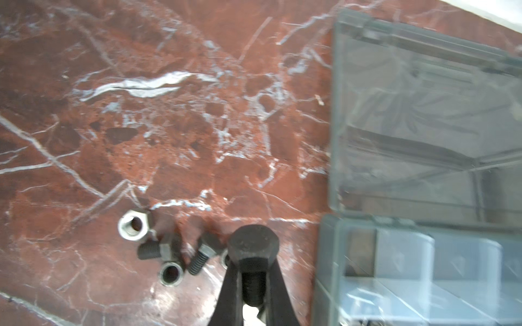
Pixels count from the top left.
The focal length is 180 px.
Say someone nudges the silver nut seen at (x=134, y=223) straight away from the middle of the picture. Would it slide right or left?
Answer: left
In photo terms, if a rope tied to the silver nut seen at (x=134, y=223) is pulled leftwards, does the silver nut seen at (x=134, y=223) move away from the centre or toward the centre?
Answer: away from the centre
